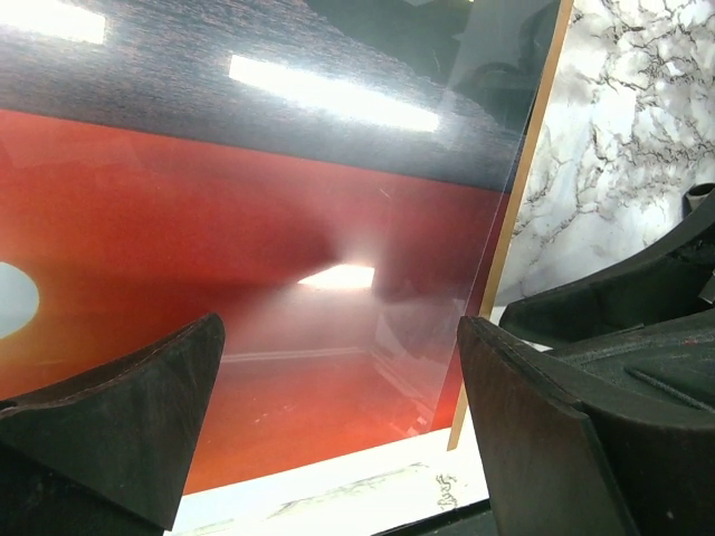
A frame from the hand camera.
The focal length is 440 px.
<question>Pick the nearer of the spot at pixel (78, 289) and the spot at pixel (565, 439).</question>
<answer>the spot at pixel (565, 439)</answer>
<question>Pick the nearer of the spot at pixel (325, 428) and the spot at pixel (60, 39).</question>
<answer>the spot at pixel (60, 39)</answer>
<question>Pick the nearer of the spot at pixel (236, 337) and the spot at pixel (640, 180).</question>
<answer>the spot at pixel (236, 337)</answer>
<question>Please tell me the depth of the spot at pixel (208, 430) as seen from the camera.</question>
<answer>~0.167m</answer>
